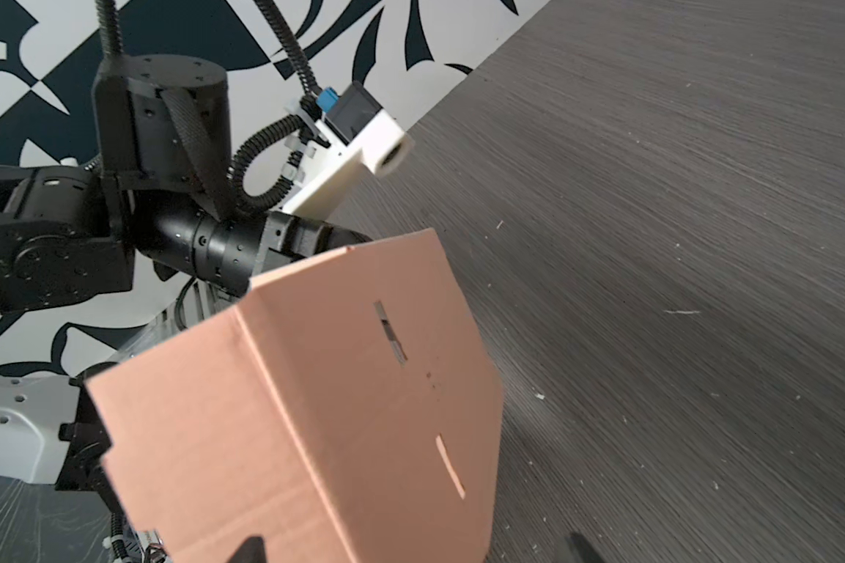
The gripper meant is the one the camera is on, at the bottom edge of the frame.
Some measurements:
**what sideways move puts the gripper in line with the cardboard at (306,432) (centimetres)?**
It comes to 2 centimetres to the left.

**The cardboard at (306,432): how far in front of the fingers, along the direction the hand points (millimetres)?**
About 17 millimetres.

